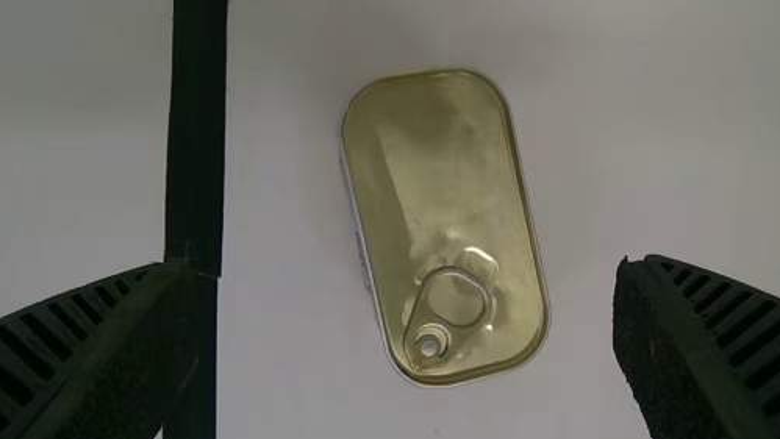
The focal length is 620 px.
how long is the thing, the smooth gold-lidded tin I'd say 9.9cm.
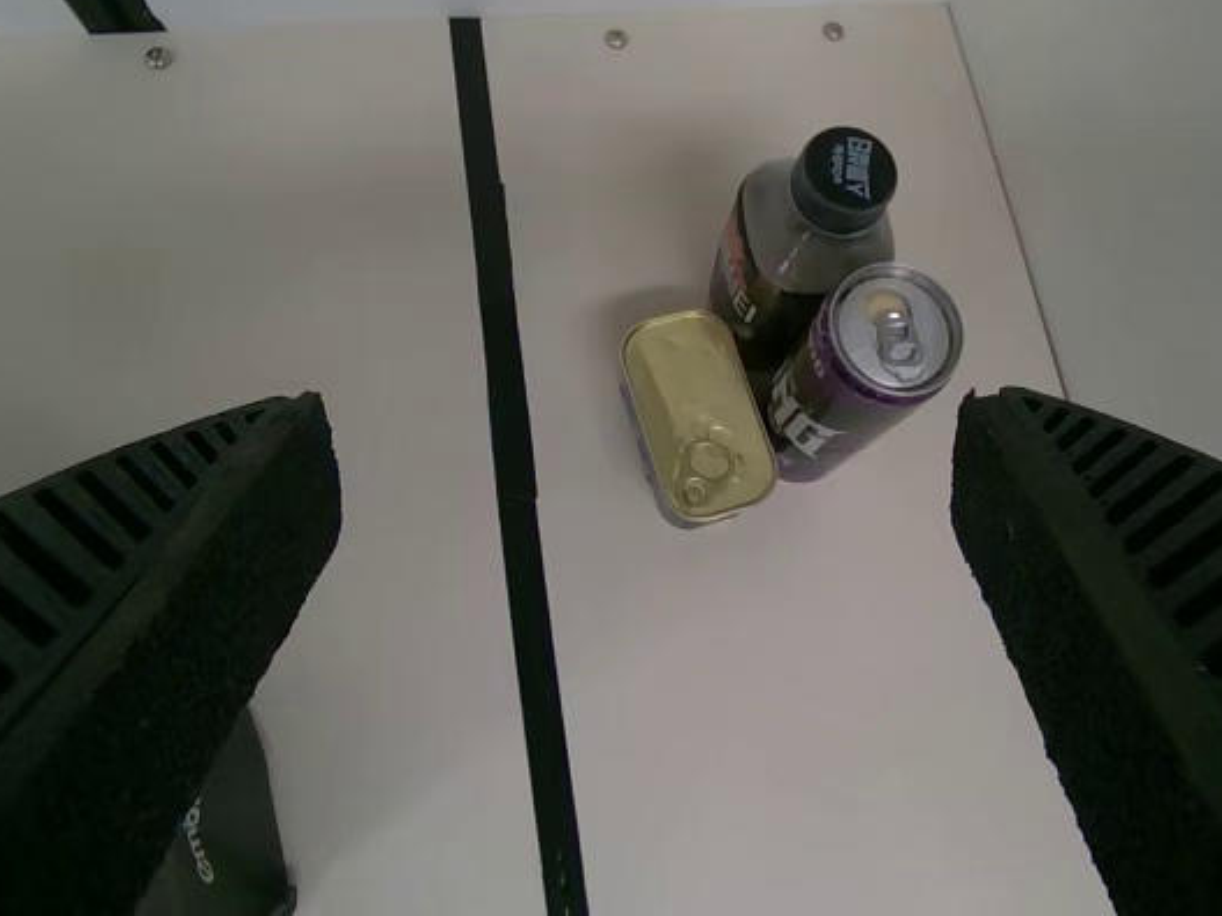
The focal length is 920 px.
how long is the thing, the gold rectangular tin I'd say 10.2cm.
